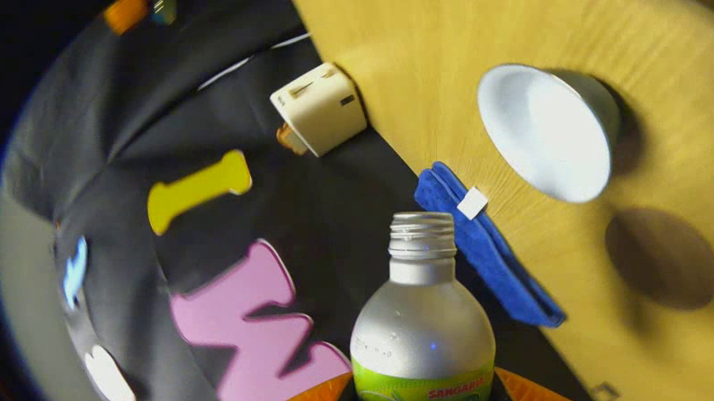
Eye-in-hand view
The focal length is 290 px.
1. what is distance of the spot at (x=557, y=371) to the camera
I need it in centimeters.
34.5 centimeters, roughly.
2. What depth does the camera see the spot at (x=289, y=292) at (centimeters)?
Around 49.8 centimeters.
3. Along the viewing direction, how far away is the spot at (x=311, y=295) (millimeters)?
Maybe 497 millimeters.
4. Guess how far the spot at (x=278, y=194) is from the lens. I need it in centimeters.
The camera is 60.6 centimeters from the spot at (x=278, y=194).
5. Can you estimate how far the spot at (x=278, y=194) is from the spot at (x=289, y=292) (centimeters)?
23.4 centimeters
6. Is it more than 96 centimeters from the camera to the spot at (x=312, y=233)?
No
